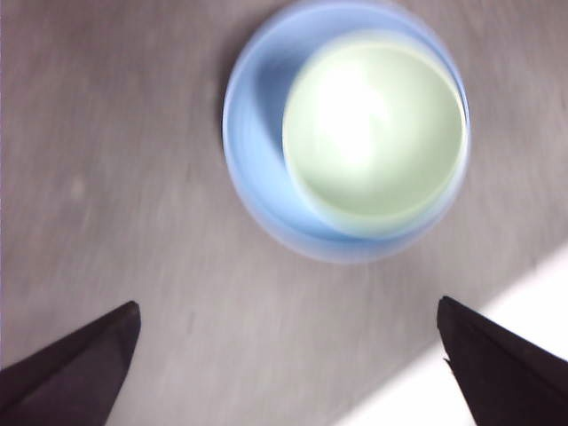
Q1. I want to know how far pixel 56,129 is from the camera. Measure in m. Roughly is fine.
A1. 0.30 meters.

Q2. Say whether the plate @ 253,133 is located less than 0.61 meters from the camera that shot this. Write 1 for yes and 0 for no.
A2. 1

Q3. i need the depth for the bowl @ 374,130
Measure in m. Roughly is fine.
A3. 0.33 meters.

